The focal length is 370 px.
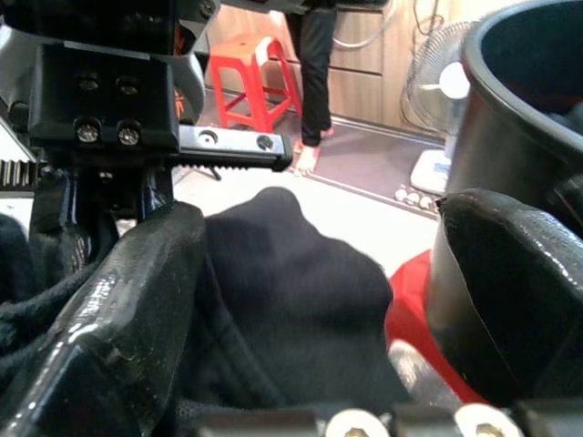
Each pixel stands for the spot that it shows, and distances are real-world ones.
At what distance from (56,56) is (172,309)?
8.2 cm

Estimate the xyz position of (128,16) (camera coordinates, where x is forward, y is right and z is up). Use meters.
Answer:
(0.107, -0.048, 0.058)

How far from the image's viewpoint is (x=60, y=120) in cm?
9.6

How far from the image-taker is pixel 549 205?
0.195 metres

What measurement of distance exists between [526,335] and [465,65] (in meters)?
0.227

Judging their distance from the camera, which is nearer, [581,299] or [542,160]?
[581,299]

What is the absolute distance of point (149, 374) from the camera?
6.3cm

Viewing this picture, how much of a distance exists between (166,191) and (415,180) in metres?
1.005

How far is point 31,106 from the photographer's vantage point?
0.097m

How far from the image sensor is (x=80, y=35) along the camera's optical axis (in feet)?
0.354

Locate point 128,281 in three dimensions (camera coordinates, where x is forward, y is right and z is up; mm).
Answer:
(64, -28, -12)

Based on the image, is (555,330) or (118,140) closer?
(555,330)

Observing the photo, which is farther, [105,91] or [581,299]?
[105,91]

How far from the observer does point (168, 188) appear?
126mm

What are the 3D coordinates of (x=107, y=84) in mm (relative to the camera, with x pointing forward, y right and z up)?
(105, -53, 37)

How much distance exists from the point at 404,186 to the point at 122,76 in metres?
1.019

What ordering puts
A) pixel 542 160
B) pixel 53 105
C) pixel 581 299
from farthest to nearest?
pixel 542 160 > pixel 53 105 > pixel 581 299

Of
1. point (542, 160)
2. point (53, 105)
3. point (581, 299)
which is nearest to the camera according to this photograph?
point (581, 299)

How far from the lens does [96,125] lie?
0.327 ft

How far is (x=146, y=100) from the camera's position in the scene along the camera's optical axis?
108 millimetres

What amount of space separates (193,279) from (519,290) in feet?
0.221

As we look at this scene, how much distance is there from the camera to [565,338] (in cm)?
6.2
